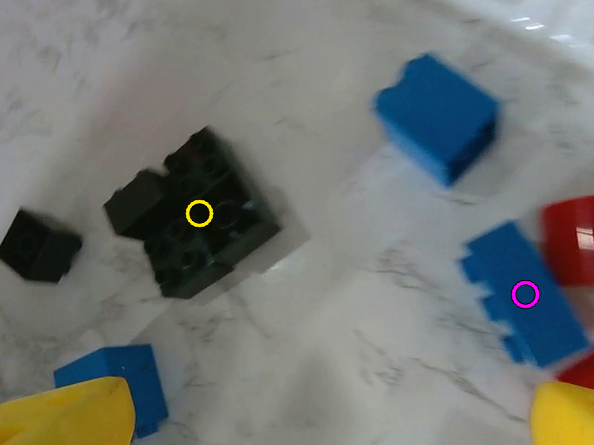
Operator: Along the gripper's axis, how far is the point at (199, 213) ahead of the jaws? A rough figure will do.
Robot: roughly 119mm
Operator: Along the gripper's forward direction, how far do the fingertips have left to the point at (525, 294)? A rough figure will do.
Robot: roughly 51mm
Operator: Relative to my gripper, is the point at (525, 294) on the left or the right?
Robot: right
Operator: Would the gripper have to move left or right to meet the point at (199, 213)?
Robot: left
